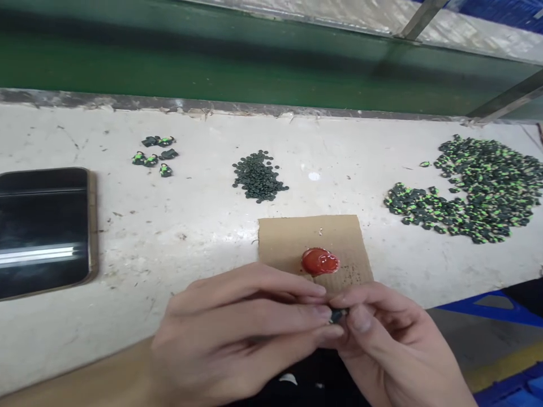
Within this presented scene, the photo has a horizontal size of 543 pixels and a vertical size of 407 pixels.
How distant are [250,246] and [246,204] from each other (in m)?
0.070

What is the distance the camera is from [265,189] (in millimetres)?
239

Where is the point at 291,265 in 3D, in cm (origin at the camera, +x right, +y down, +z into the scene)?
(2.5, 9.8, 21.1)

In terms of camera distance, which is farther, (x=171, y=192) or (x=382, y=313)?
(x=171, y=192)

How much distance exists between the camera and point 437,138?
350 mm

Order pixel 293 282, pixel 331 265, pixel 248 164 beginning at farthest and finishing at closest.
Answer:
pixel 248 164 → pixel 331 265 → pixel 293 282

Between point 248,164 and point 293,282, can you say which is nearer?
point 293,282

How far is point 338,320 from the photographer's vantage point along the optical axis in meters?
0.101

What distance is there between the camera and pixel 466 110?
0.444m

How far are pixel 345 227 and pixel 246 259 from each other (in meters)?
0.140

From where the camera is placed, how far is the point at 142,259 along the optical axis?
7.58 inches

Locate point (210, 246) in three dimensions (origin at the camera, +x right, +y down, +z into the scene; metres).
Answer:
(-0.069, 0.065, 0.205)

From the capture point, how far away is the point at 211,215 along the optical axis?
219mm

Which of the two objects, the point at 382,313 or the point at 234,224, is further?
the point at 234,224

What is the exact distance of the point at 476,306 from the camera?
0.694m

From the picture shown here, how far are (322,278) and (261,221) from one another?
116 millimetres

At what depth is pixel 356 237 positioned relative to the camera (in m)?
0.235

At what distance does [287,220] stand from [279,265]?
0.240 ft

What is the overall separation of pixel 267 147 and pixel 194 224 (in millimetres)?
181

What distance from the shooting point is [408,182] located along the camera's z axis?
11.42 inches

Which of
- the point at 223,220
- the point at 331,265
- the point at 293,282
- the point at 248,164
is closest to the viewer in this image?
the point at 293,282

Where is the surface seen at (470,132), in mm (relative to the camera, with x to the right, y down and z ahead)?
(447, -211, 379)

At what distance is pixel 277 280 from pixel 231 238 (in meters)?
0.121
